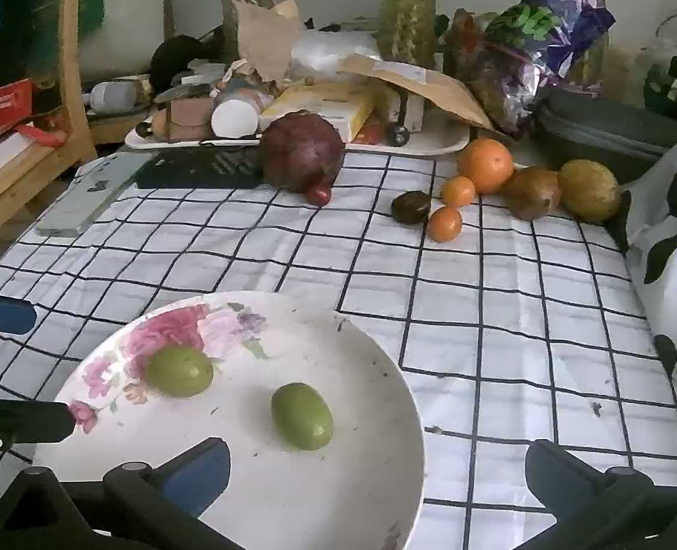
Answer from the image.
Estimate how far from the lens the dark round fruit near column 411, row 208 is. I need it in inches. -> 14 in
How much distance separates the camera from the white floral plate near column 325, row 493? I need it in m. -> 0.20 m
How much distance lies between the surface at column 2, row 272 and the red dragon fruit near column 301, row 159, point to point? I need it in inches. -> 13 in
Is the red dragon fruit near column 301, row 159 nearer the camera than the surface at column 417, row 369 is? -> no
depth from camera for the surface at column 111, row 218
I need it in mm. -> 412 mm
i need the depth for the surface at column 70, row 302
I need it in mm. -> 323 mm
